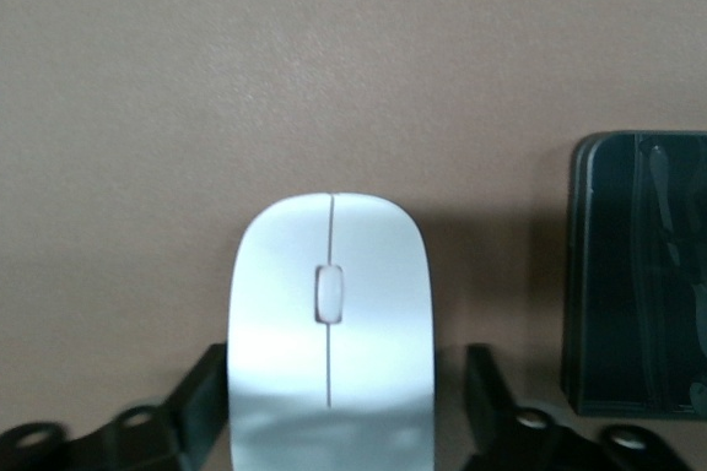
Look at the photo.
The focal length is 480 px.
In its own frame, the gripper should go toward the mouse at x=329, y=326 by 0.4 centimeters to the left and 2.5 centimeters up.
